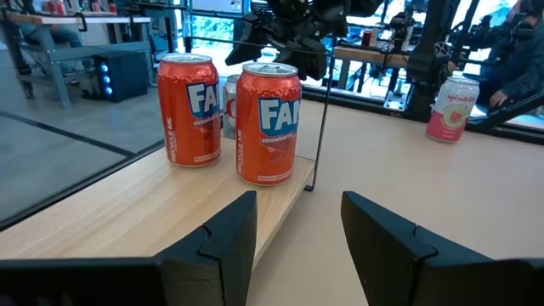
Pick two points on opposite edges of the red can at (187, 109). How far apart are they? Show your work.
Physical size ~ 6.1 cm
Endpoints: (161, 110), (218, 109)
Apparent size = sqrt((218 - 161)**2 + (110 - 109)**2) = 57 px
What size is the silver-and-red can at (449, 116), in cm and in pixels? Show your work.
Physical size ~ 13.2 cm
Endpoints: (440, 140), (465, 78)
Apparent size = sqrt((465 - 440)**2 + (140 - 78)**2) = 67 px
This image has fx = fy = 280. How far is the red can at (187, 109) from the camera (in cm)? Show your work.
Distance = focal length * physical size / apparent size = 280 * 6.1 / 57 = 30.0 cm
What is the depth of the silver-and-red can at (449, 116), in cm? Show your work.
Distance = focal length * physical size / apparent size = 280 * 13.2 / 67 = 55.2 cm
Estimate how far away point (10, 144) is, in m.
2.011
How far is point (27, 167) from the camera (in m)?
1.783
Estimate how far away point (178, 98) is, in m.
0.286
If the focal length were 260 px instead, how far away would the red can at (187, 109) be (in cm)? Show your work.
Distance = focal length * physical size / apparent size = 260 * 6.1 / 57 = 27.8 cm
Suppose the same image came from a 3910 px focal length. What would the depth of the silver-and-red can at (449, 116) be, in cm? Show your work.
Distance = focal length * physical size / apparent size = 3910 * 13.2 / 67 = 770.3 cm
